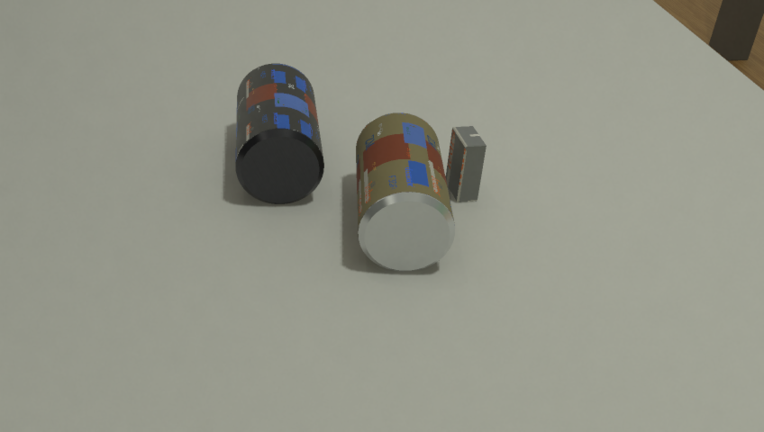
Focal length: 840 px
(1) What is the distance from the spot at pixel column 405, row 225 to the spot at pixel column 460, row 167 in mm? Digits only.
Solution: 109
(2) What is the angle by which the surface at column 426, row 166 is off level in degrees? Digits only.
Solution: 25
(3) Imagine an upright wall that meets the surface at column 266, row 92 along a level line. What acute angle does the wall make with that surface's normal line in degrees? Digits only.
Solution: 16
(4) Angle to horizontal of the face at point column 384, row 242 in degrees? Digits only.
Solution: 90
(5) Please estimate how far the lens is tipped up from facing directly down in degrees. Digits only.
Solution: 56
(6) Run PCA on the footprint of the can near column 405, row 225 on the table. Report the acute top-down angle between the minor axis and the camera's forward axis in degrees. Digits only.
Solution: 88
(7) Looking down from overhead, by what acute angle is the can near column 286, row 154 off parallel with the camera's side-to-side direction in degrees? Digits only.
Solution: 82
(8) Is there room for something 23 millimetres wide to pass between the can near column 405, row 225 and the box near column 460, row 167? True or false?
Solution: false
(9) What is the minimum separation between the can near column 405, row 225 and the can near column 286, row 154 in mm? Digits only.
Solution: 24
